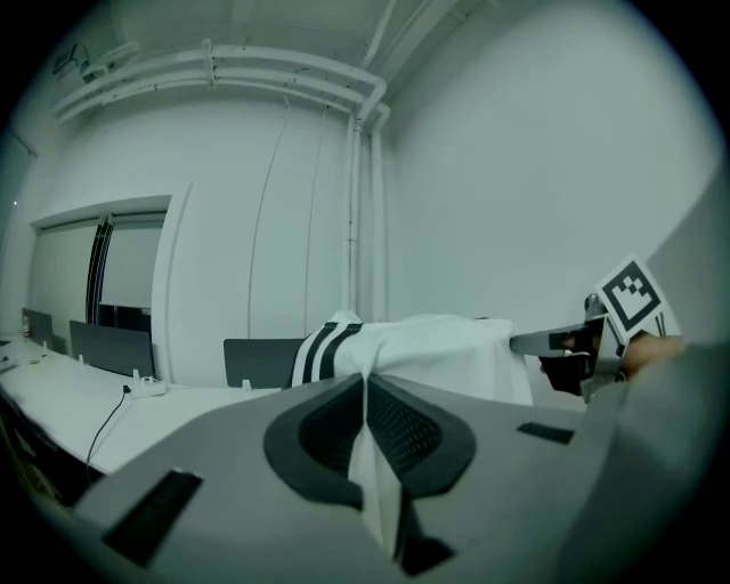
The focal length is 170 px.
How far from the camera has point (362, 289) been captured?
110.7 cm

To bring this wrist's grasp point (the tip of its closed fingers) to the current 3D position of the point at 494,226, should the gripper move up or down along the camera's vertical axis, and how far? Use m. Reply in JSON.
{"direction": "up", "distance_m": 0.348}

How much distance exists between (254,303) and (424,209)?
1.200m

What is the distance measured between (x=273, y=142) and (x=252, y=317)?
1178 mm

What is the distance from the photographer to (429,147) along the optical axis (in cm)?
100.3

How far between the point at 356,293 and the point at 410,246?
1.750 ft

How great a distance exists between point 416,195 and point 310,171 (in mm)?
770

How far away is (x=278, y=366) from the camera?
71.7 cm

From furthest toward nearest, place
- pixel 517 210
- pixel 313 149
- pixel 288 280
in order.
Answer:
pixel 313 149 → pixel 288 280 → pixel 517 210

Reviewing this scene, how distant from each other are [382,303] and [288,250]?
652 mm

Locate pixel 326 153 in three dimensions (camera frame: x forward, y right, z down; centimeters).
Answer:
(106.0, -28.8, -101.0)

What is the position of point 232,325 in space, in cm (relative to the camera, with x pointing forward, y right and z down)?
(74.6, -68.7, 18.4)

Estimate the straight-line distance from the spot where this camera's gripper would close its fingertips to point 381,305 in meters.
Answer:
0.970

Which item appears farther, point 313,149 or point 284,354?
point 313,149

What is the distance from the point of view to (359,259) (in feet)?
3.660

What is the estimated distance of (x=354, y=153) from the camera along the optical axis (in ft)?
3.575

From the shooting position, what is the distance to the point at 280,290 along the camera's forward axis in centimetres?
87.8

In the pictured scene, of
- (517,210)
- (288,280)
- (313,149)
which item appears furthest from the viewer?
(313,149)

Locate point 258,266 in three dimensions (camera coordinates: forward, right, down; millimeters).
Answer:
(834, -577, -127)

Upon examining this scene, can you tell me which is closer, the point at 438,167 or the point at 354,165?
the point at 438,167

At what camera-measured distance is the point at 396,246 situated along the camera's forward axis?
125.0cm

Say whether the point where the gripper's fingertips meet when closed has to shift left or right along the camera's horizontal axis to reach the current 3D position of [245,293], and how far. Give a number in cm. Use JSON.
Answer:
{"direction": "left", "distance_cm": 63.5}

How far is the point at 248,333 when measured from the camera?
0.781m

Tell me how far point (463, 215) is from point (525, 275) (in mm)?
453

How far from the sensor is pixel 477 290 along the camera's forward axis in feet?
2.462

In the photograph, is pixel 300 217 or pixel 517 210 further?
pixel 300 217

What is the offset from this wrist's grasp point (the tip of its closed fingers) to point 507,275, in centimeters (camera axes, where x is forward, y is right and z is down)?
(51.0, 60.0, -11.6)
